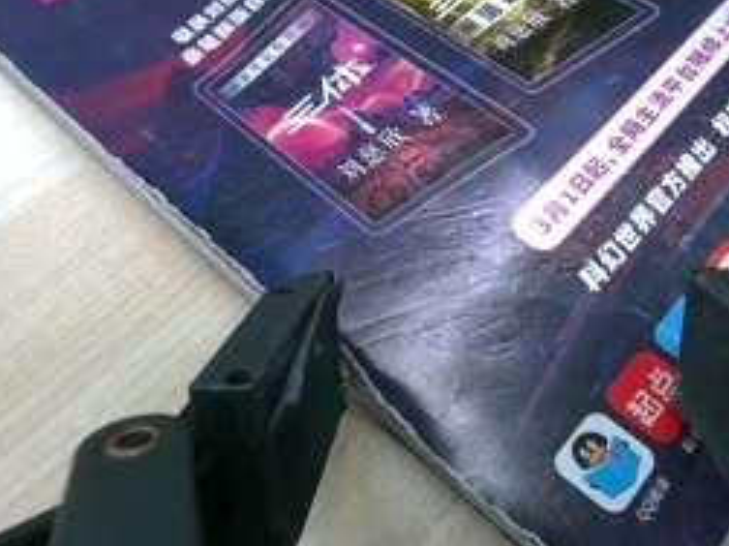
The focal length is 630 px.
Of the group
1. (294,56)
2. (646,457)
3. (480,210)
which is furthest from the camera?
(294,56)

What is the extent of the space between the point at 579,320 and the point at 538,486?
27mm

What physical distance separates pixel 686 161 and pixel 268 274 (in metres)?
0.078

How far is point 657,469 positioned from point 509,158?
6.0 cm

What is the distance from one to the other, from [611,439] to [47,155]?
135 millimetres

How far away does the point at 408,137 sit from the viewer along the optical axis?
0.121 m

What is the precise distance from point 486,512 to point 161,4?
0.432 ft

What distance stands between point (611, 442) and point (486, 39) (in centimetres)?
9.0

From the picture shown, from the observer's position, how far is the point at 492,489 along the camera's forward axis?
0.090 meters

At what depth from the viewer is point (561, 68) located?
5.00 inches

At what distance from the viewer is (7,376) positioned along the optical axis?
0.420ft

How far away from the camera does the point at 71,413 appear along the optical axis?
0.123 metres

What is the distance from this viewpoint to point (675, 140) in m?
0.113

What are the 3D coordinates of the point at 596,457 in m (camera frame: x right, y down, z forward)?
(0.034, 0.027, 0.087)

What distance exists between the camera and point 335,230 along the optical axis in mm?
111

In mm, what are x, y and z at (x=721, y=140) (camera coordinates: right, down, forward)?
(69, -26, 112)

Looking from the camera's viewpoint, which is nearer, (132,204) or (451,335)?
(451,335)

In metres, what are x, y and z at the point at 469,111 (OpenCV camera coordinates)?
(0.021, -0.032, 0.123)

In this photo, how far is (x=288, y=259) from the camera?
0.110 metres

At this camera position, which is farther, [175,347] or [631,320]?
[175,347]

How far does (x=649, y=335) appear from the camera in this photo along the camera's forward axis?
94mm

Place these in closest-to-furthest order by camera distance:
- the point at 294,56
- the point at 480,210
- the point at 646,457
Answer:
the point at 646,457 < the point at 480,210 < the point at 294,56

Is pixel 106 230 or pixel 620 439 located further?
pixel 106 230
